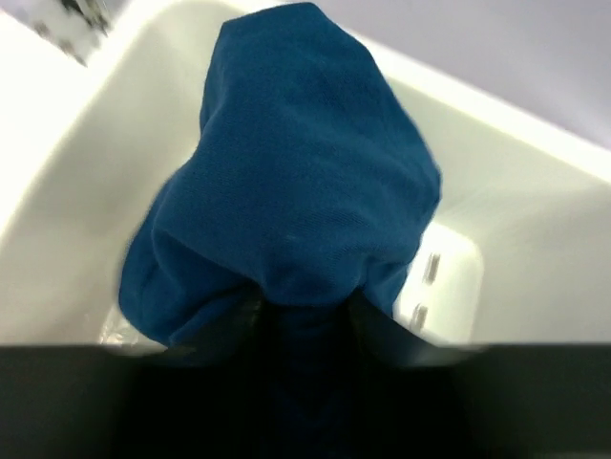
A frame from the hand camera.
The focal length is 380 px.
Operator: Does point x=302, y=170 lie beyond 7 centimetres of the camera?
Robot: Yes.
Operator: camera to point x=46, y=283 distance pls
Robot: Maybe 20.1 centimetres.
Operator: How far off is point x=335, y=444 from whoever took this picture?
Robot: Point x=335, y=444 sits about 11.1 centimetres away.
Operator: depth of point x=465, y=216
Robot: Somewhere near 30.8 centimetres.
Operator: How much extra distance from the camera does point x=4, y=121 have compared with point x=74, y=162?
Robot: About 13.7 centimetres further away.
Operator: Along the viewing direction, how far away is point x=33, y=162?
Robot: 17.4 centimetres, roughly.
